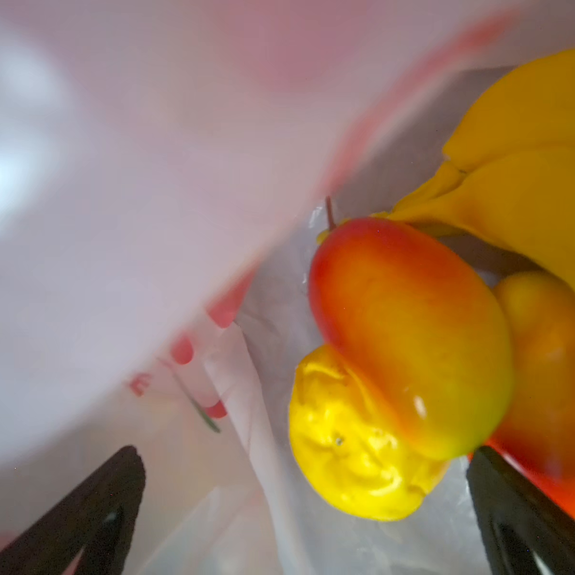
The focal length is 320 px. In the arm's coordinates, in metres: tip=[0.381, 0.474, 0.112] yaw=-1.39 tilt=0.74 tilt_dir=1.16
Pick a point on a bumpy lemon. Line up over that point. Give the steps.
Bumpy lemon: at (370, 476)
Where the gripper would land: (355, 429)
Gap right in the image ≈ 0.006 m
Gap up in the image ≈ -0.014 m
Image right, in the arm's axes = (cos(yaw), sin(yaw)) = (cos(-1.39), sin(-1.39)) = (0.180, -0.984)
Image up, in the arm's axes = (-sin(yaw), cos(yaw)) = (0.984, 0.180)
Move = gap right · image right + gap up · image up = 0.006 · (0.180, -0.984) + (-0.014) · (0.984, 0.180) = (-0.013, -0.008) m
New position = tip + move = (0.381, 0.474) + (-0.013, -0.008) = (0.368, 0.466) m
Length of the move = √((-0.013)² + (-0.008)²) = 0.015 m
Lined up before moving (within 0.02 m)? 0.015 < 0.02, so yes
